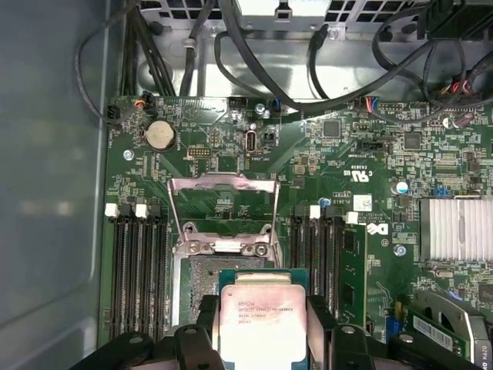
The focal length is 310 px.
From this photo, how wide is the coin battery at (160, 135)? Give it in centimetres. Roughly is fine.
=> 2
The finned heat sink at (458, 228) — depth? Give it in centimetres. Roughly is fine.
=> 20
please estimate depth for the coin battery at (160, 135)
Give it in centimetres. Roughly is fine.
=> 22
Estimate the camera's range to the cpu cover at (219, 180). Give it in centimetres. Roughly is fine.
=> 22
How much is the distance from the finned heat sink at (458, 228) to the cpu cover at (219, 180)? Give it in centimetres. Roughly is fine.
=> 17
